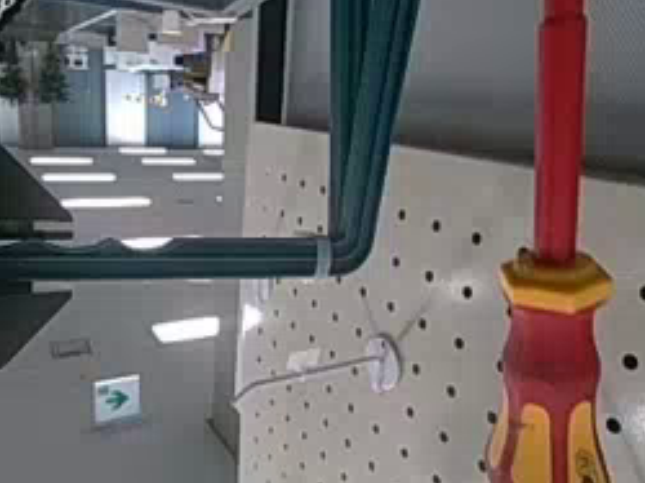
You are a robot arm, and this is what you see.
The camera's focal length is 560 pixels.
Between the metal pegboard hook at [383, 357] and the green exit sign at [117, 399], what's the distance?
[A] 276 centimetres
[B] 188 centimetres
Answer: A
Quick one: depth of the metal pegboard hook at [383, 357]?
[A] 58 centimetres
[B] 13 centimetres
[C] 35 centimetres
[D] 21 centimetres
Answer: C
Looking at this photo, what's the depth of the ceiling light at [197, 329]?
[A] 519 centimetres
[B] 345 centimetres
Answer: B
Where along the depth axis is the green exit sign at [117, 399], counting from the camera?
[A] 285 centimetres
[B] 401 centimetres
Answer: A
